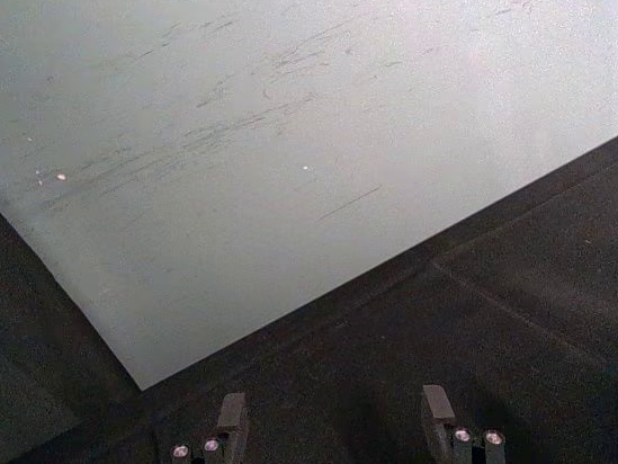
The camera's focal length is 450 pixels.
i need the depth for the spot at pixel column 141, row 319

71.6 cm

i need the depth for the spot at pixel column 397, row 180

78.3 cm

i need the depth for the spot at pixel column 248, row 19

62.7 cm

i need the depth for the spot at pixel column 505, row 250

40.2 cm

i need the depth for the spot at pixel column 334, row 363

36.0 cm

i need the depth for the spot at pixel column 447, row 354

33.0 cm

